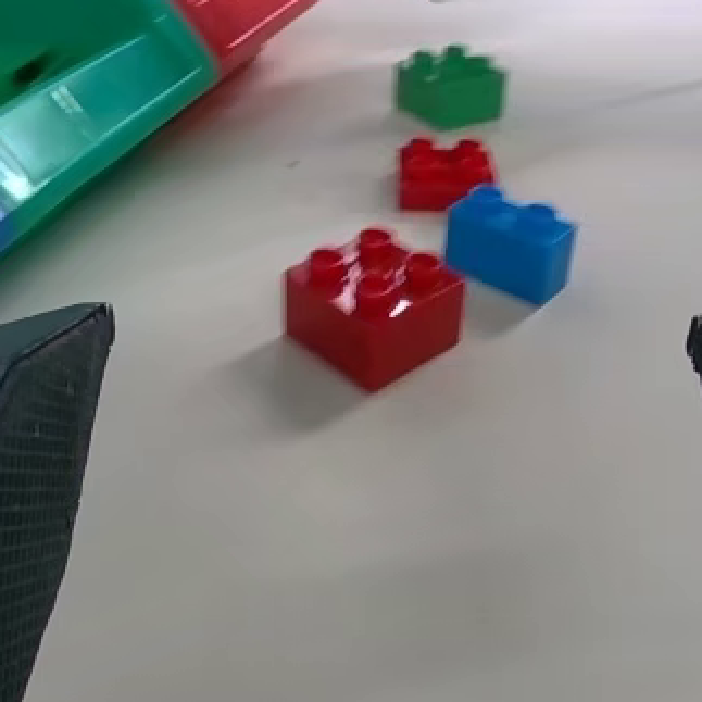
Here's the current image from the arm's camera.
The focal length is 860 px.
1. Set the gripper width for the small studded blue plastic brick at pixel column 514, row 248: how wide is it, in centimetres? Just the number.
2.4
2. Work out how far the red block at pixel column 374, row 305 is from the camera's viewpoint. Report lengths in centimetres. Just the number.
19.7
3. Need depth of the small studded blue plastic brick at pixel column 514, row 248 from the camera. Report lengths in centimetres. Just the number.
23.3
